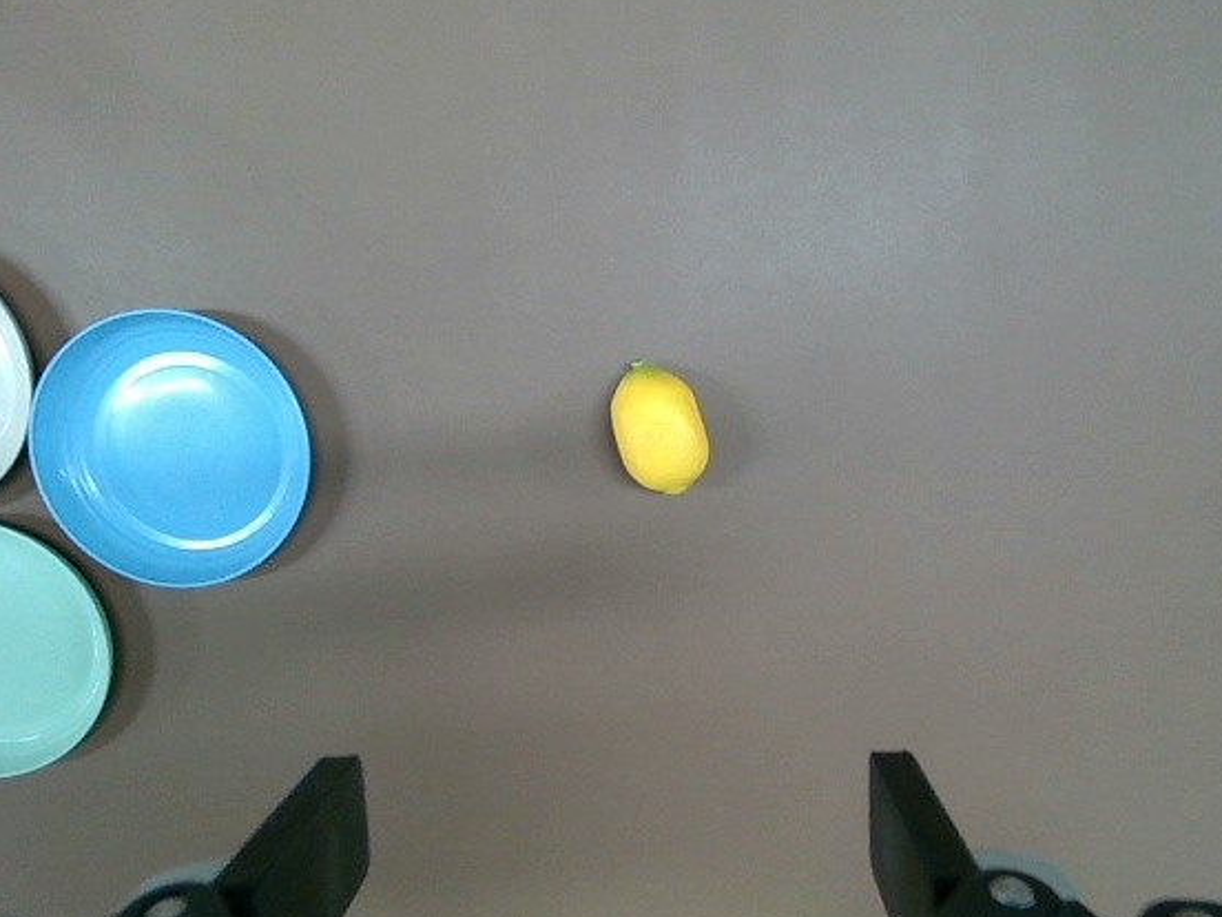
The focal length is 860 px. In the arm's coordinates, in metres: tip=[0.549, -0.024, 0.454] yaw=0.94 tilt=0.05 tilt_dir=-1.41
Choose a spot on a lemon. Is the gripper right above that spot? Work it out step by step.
Lemon: at (658, 428)
Where the gripper would land: (674, 452)
Offset right in the image: about -0.010 m
Offset up in the image: about 0.017 m
Image right, in the arm's axes = (cos(yaw), sin(yaw)) = (cos(0.94), sin(0.94)) = (0.590, 0.808)
Image up, in the arm's axes = (-sin(yaw), cos(yaw)) = (-0.808, 0.590)
Move = offset right * image right + offset up * image up = -0.010 * (0.590, 0.808) + 0.017 * (-0.808, 0.590) = (-0.020, 0.002) m
New position = tip + move = (0.549, -0.024) + (-0.020, 0.002) = (0.529, -0.022) m
Length of the move = sqrt((-0.020)^2 + 0.002^2) = 0.02010 m
Lined up (within 0.02 m)? 0.02010 >= 0.02, so no
